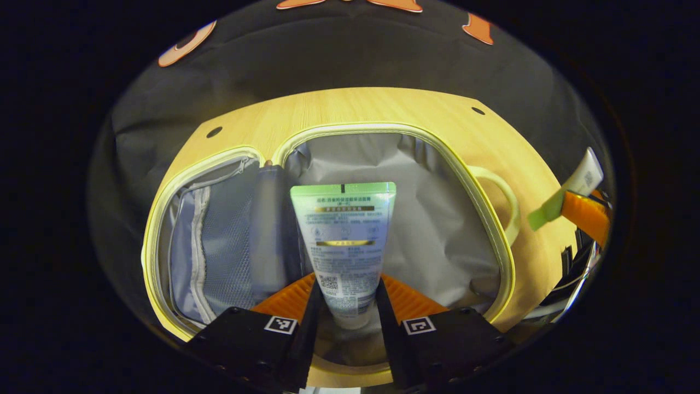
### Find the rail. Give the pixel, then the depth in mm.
no rail in this image

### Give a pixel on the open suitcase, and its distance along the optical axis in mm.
(426,219), 207 mm

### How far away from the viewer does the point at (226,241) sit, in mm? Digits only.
173

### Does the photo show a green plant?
no

